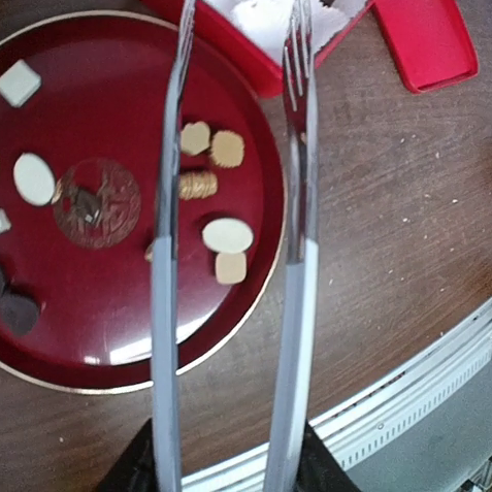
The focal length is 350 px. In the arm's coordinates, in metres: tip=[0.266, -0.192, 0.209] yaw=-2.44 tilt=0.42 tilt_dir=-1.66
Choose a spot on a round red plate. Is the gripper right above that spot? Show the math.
Round red plate: at (93, 118)
Where the gripper would land: (153, 289)
Gap right in the image: about -0.047 m
Gap up in the image: about 0.138 m
Image right, in the arm's axes = (cos(yaw), sin(yaw)) = (cos(-2.44), sin(-2.44)) = (-0.764, -0.645)
Image up, in the arm's axes = (-sin(yaw), cos(yaw)) = (0.645, -0.764)
Move = gap right * image right + gap up * image up = -0.047 * (-0.764, -0.645) + 0.138 * (0.645, -0.764) = (0.125, -0.075) m
New position = tip + move = (0.266, -0.192) + (0.125, -0.075) = (0.391, -0.267) m
Distance to move = sqrt(0.125^2 + (-0.075)^2) = 0.146 m
Lined up (within 0.02 m)? 0.146 >= 0.02, so no
